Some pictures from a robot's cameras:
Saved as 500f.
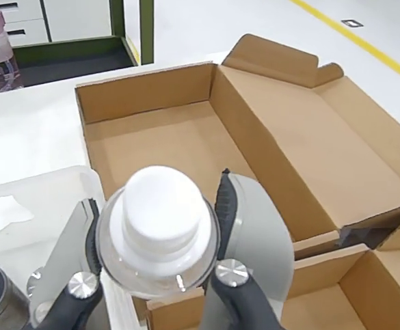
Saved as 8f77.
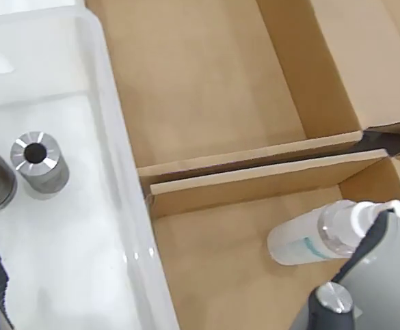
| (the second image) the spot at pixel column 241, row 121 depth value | 1 ft |
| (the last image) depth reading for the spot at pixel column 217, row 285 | 1 ft |
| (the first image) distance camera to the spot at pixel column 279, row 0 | 8 ft |
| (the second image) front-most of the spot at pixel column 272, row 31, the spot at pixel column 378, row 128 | The spot at pixel column 378, row 128 |
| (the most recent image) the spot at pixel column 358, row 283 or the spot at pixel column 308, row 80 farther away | The spot at pixel column 308, row 80 |
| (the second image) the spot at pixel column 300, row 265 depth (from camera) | 1 ft |
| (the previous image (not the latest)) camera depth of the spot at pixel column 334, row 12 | 8 ft |
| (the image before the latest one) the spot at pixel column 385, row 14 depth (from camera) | 8 ft |
